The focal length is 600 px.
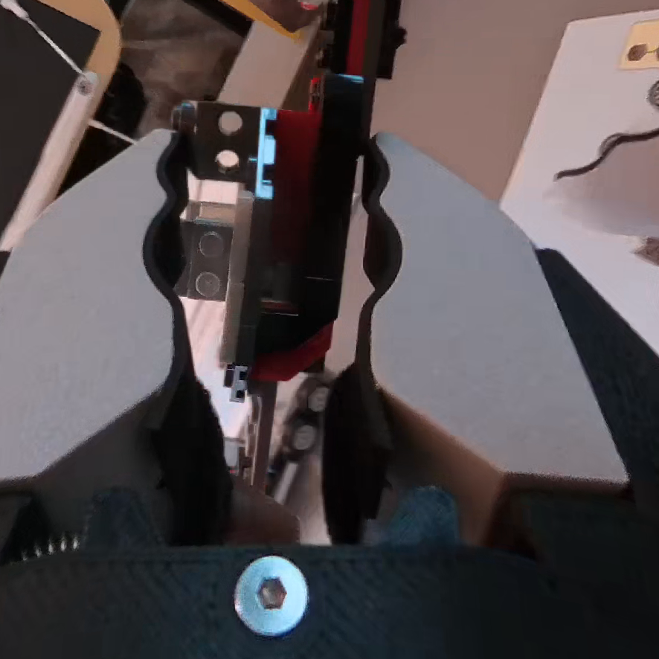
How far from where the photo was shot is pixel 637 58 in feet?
0.90

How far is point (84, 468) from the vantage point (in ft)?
0.22

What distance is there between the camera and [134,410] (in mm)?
71

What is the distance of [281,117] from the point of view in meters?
0.11

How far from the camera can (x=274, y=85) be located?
0.54 metres

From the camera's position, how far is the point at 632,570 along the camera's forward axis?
0.210ft

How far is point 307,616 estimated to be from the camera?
0.184 feet
